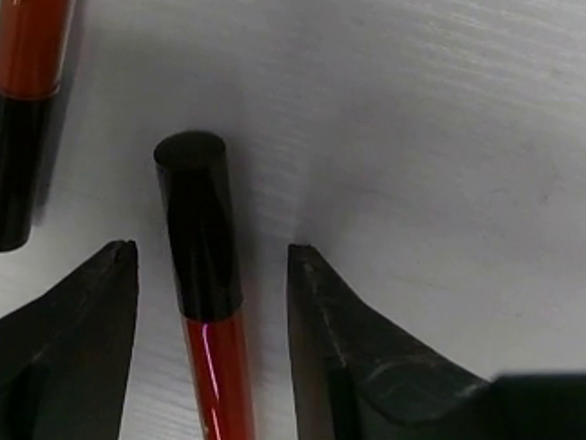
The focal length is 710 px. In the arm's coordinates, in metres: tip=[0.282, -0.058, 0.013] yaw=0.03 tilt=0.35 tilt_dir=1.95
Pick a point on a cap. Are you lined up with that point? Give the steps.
Cap: at (189, 156)
Spot straight below the gripper: (208, 260)
Gap right in the image ≈ -0.002 m
Gap up in the image ≈ 0.027 m
Image right, in the arm's axes = (cos(yaw), sin(yaw)) = (cos(0.03), sin(0.03)) = (1.000, 0.030)
Image up, in the arm's axes = (-sin(yaw), cos(yaw)) = (-0.030, 1.000)
Move = gap right * image right + gap up * image up = -0.002 * (1.000, 0.030) + 0.027 * (-0.030, 1.000) = (-0.003, 0.027) m
Target = tip + move = (0.282, -0.058) + (-0.003, 0.027) = (0.279, -0.031) m
Distance to move = sqrt((-0.003)^2 + 0.027^2) = 0.027 m
Lined up (within 0.02 m)? 0.027 >= 0.02, so no
